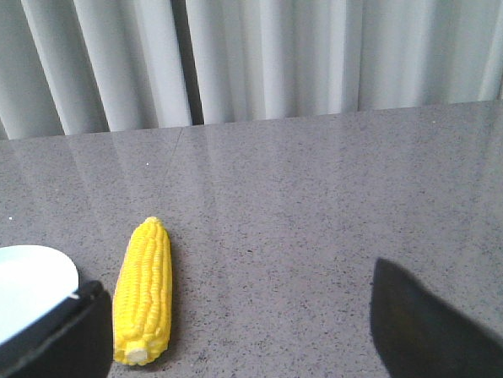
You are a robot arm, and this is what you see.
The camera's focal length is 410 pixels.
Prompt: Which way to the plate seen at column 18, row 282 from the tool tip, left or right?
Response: Left

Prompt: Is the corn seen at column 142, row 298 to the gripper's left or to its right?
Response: Left

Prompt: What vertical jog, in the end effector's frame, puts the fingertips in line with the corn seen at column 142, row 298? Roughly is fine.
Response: 13 centimetres down

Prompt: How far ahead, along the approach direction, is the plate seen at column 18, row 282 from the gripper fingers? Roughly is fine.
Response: About 27 centimetres

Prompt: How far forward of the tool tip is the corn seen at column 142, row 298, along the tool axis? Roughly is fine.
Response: About 19 centimetres

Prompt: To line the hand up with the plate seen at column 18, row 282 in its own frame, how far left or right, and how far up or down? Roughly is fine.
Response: 23 centimetres to the left, 17 centimetres down

